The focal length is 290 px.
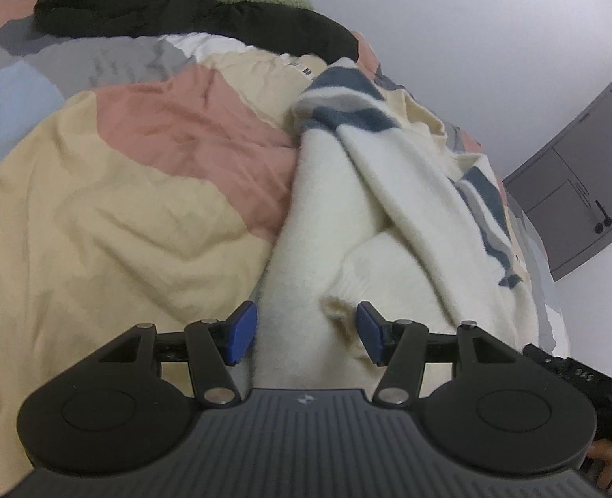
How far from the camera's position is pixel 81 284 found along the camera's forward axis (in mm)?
121

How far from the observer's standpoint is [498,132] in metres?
1.52

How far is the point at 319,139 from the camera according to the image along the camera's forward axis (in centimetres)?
26.8

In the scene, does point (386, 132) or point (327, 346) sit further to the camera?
point (386, 132)

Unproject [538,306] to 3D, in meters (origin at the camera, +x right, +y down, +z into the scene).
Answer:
(0.603, 0.154, 0.577)

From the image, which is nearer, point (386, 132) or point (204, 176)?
point (204, 176)

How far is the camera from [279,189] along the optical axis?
0.830 ft

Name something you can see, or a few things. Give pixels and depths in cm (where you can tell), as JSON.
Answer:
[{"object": "patchwork duvet", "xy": [111, 228], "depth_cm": 13.9}, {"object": "grey cabinet", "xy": [576, 189]}, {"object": "cream knit sweater", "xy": [347, 228], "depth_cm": 24.1}]

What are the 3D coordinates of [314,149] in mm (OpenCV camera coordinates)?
(8, -92, 261)

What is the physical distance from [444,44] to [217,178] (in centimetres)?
177.9

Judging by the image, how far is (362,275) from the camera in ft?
0.73

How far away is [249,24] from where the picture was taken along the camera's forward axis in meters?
0.40

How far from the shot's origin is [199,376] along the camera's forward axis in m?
0.07

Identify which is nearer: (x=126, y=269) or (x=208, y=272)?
(x=126, y=269)

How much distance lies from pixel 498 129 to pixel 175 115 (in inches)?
78.02

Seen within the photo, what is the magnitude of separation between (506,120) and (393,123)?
176.8 centimetres

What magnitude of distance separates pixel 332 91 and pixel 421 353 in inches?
13.43

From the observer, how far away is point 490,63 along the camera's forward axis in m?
1.24
